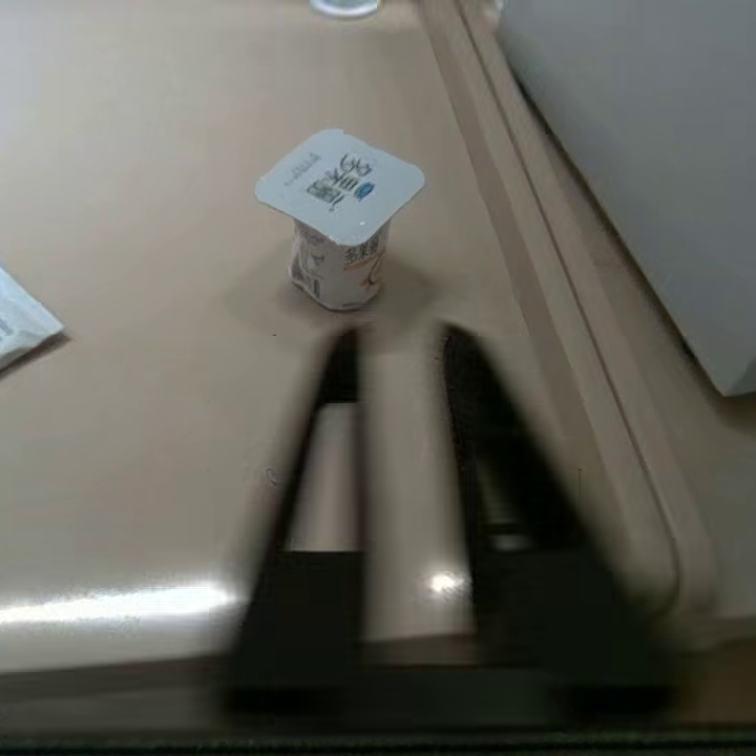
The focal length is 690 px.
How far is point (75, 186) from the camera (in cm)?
39.7
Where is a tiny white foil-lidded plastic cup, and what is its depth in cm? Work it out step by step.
Position in the image: (340, 185)
Edges: (295, 284), (363, 142)
Size in pixels = √((363 − 295)² + (284 − 142)²) = 157 px
Physical size ≈ 7.7 cm
Distance = focal length × physical size / size in pixels = 690 × 7.7 / 157 = 33.8 cm
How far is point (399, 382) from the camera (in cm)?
32.1
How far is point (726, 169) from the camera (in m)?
0.28
